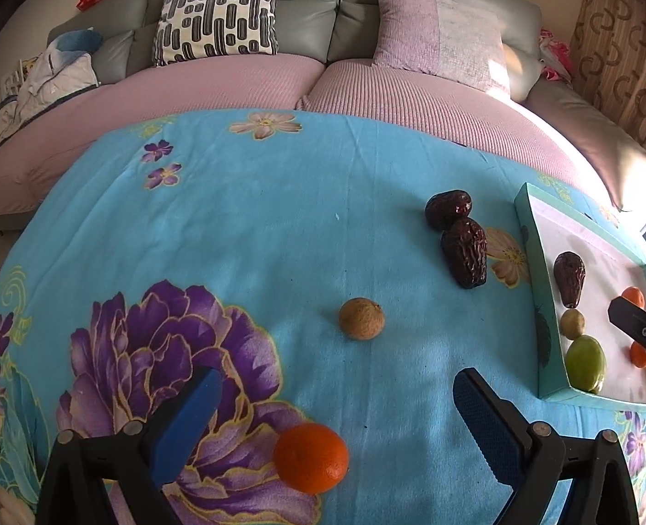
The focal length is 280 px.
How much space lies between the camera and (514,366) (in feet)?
0.503

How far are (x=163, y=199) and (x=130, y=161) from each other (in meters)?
0.107

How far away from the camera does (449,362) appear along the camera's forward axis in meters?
0.155

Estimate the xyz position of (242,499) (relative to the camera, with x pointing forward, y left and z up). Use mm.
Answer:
(100, 43, -117)

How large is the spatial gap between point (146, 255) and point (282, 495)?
0.186 m

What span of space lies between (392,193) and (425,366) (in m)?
0.159

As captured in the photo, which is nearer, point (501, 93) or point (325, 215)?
point (325, 215)

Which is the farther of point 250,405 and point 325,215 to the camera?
point 325,215

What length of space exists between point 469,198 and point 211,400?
22.0cm

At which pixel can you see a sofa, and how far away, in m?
[221,100], 0.404 m

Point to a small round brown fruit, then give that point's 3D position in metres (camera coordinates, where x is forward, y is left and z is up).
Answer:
(361, 318), at (0.149, -0.021, -0.030)

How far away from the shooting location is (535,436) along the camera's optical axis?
0.052 m

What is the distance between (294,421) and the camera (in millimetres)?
130

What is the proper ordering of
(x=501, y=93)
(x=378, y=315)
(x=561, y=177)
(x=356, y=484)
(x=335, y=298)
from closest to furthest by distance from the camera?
1. (x=356, y=484)
2. (x=378, y=315)
3. (x=335, y=298)
4. (x=561, y=177)
5. (x=501, y=93)

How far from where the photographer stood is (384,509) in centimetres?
10.0

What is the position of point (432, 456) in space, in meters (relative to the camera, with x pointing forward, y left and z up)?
(0.118, -0.059, -0.105)

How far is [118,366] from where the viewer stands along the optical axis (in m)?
0.132

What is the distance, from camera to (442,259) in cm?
20.7

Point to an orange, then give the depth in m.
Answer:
(312, 458), 0.100 m

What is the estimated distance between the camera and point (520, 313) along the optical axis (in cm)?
18.2
